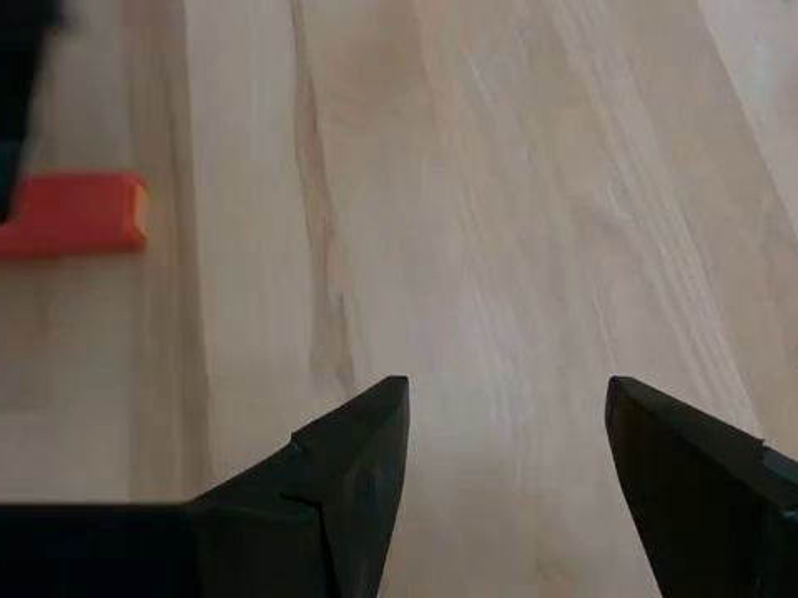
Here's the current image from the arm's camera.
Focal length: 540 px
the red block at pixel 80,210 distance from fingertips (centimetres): 16
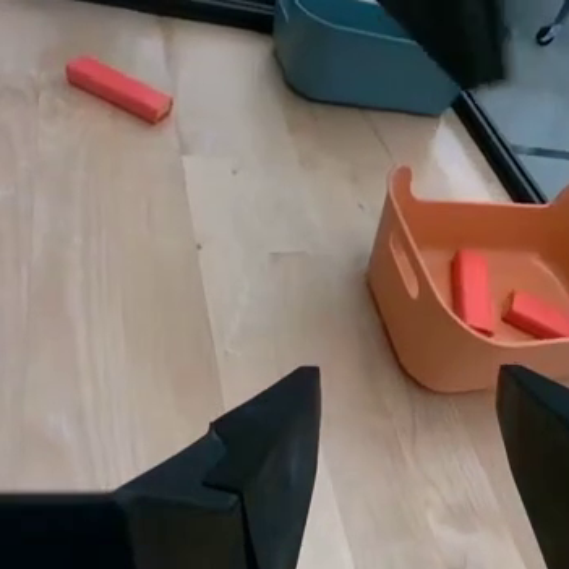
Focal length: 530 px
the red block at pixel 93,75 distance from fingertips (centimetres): 40
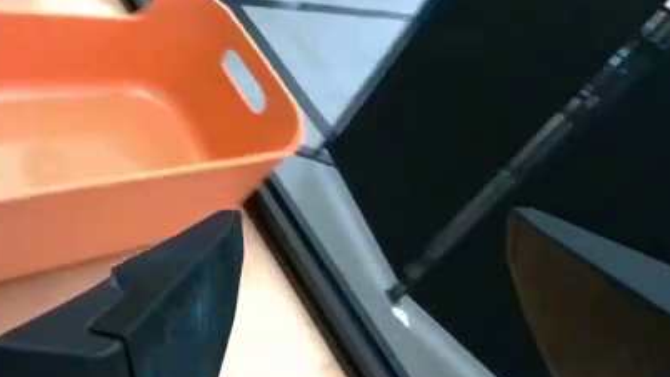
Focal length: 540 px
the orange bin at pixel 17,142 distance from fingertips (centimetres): 24
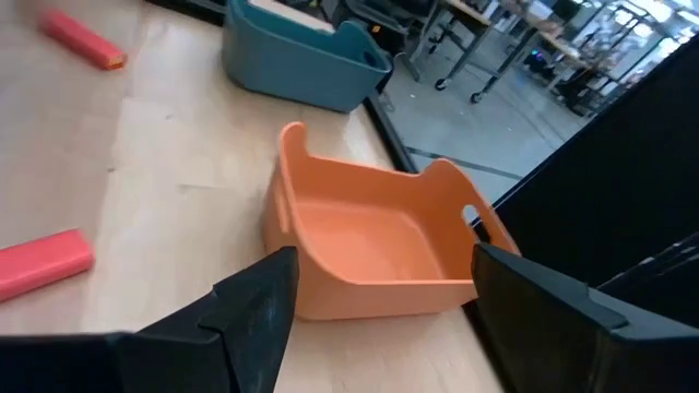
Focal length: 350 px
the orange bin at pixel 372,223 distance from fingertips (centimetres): 25
